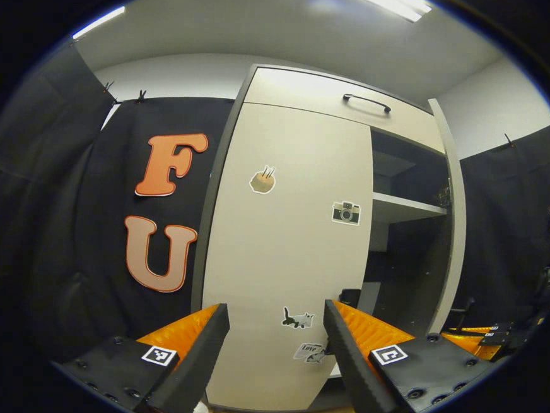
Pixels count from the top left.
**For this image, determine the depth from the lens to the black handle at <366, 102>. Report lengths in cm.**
37.0 centimetres

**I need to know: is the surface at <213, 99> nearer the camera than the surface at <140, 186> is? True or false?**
false

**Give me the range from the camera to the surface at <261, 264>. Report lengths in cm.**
28.0 centimetres

